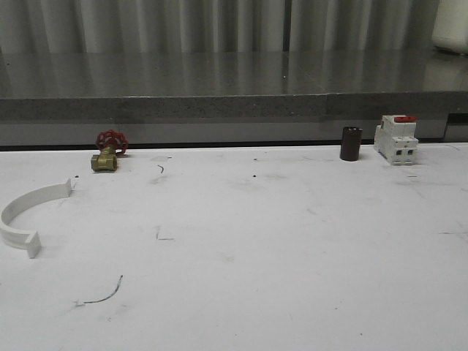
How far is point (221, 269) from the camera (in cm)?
35.7
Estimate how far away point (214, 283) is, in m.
0.34
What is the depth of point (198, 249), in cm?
38.6
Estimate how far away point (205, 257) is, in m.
0.37
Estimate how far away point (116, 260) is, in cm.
37.1
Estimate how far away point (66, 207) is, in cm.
47.3
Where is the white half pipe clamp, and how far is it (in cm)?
(31, 242), 37.1 cm
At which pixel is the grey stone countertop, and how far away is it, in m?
(36, 87), 1.289 m
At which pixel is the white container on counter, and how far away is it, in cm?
(450, 28), 101.2 cm
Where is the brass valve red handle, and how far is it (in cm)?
(110, 141), 60.0 cm
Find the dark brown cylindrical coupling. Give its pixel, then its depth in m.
(350, 144), 0.577 m
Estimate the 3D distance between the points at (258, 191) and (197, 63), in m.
0.86
